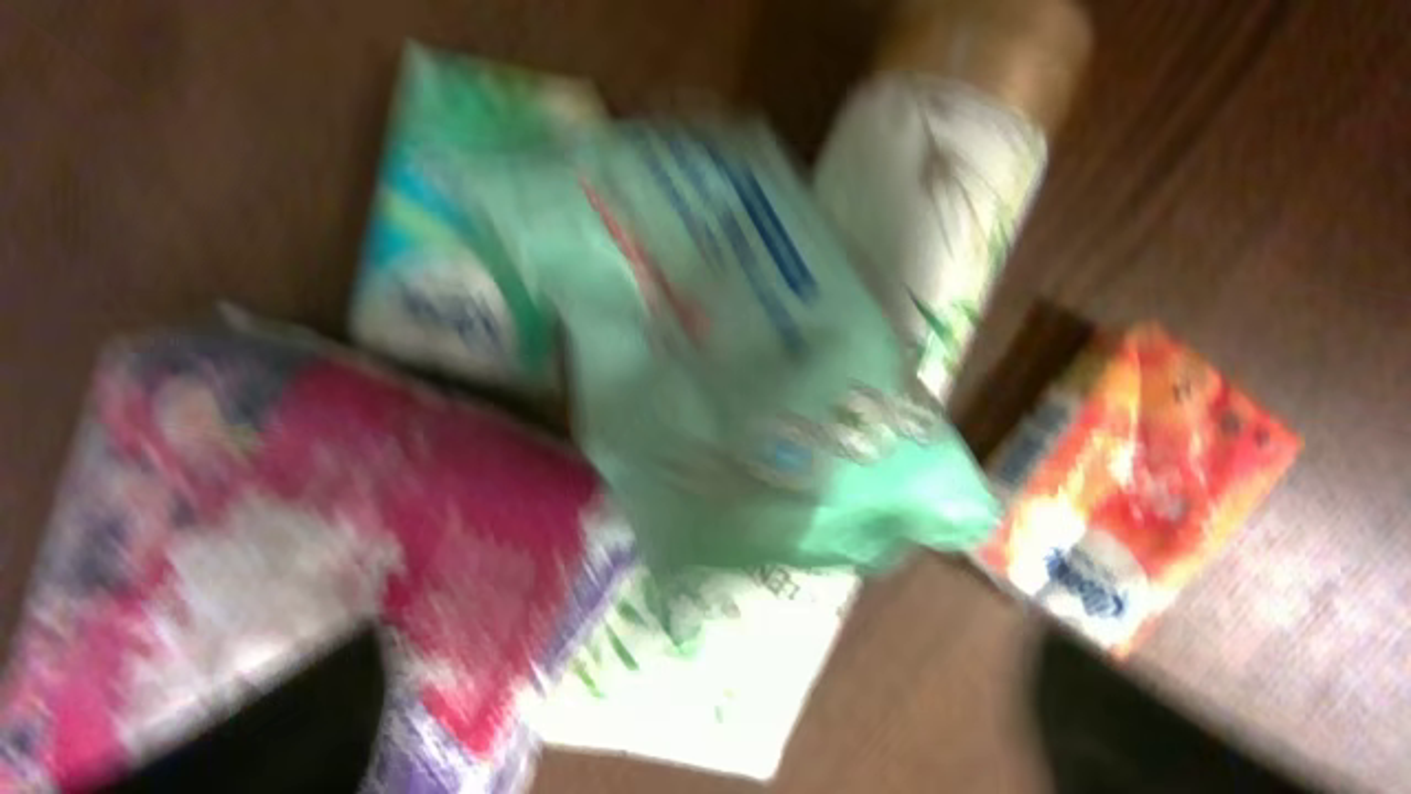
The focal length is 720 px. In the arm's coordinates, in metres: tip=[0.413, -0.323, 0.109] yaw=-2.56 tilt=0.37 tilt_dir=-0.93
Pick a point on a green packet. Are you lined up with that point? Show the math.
Green packet: at (777, 451)
Going straight down, the gripper lands at: (703, 565)
Error right in the image ≈ 0.013 m
Error up in the image ≈ 0.022 m
Image right, in the arm's axes = (cos(yaw), sin(yaw)) = (cos(-2.56), sin(-2.56)) = (-0.836, -0.549)
Image up, in the arm's axes = (-sin(yaw), cos(yaw)) = (0.549, -0.836)
Move = error right * image right + error up * image up = 0.013 * (-0.836, -0.549) + 0.022 * (0.549, -0.836) = (0.001, -0.026) m
Target = tip + move = (0.413, -0.323) + (0.001, -0.026) = (0.414, -0.349) m
Length of the move = sqrt(0.001^2 + (-0.026)^2) = 0.026 m
Lined up (within 0.02 m)? 0.026 >= 0.02, so no
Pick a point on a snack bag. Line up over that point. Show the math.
Snack bag: at (1143, 459)
Going straight down, the gripper lands at: (703, 565)
Error right in the image ≈ 0.110 m
Error up in the image ≈ 0.014 m
Image right, in the arm's axes = (cos(yaw), sin(yaw)) = (cos(-2.56), sin(-2.56)) = (-0.836, -0.549)
Image up, in the arm's axes = (-sin(yaw), cos(yaw)) = (0.549, -0.836)
Move = error right * image right + error up * image up = 0.110 * (-0.836, -0.549) + 0.014 * (0.549, -0.836) = (-0.084, -0.072) m
Target = tip + move = (0.413, -0.323) + (-0.084, -0.072) = (0.329, -0.395) m
Length of the move = sqrt((-0.084)^2 + (-0.072)^2) = 0.111 m
Lined up already (within 0.02 m)? 0.111 >= 0.02, so no
